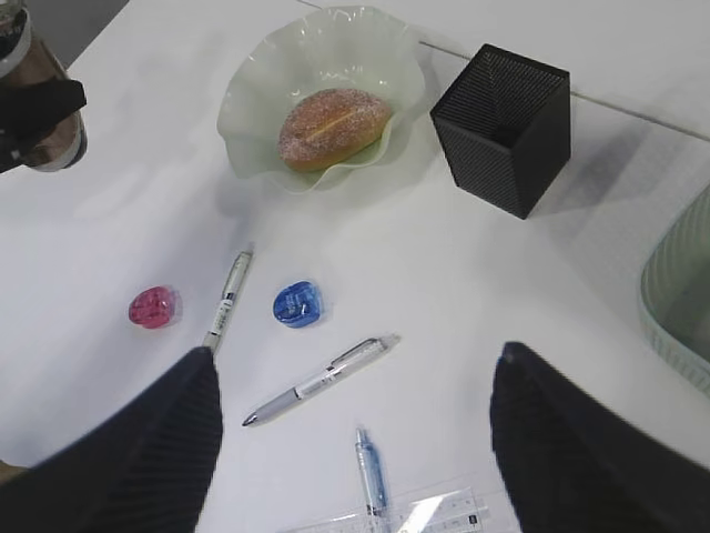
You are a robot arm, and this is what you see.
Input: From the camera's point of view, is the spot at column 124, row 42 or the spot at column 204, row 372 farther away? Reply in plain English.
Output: The more distant is the spot at column 124, row 42.
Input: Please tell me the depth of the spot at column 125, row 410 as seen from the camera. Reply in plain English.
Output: The camera is 9.0 cm from the spot at column 125, row 410.
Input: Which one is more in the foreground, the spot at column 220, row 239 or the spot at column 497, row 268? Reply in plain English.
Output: The spot at column 497, row 268, I think.
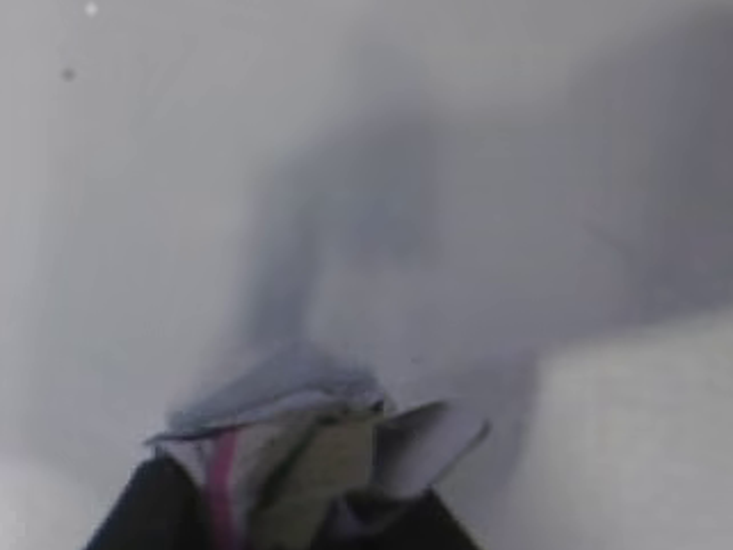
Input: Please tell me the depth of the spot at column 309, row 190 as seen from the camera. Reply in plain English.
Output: The camera is 11.4 cm from the spot at column 309, row 190.
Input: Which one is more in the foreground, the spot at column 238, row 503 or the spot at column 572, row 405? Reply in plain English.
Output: The spot at column 238, row 503, I think.
